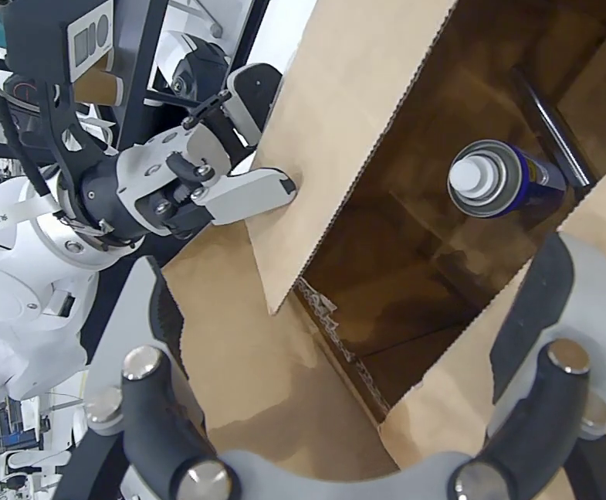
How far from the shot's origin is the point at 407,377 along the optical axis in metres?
0.211

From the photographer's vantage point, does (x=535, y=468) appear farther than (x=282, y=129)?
No

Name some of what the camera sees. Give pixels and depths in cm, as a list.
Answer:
- blue spray can (487, 181): 17.5 cm
- thin dark strip (550, 130): 23.4 cm

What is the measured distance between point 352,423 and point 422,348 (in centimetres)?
6.9

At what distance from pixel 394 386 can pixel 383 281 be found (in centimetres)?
8.7

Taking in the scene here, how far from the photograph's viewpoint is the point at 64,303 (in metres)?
0.322

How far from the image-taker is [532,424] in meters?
0.064

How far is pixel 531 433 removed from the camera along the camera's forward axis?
63 millimetres

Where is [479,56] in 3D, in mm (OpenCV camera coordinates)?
(138, -152, 270)

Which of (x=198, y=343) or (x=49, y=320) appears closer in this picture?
(x=198, y=343)

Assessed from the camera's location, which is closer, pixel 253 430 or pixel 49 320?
pixel 253 430

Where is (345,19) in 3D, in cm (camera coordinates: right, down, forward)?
(1.9, -11.1, 17.3)

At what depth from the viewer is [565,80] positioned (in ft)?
0.752

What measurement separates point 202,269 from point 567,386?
0.790 ft

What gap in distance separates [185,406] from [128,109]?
0.780m

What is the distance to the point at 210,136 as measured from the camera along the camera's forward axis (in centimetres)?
26.9

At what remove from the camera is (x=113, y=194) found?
247 millimetres

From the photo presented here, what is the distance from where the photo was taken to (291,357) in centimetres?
22.0
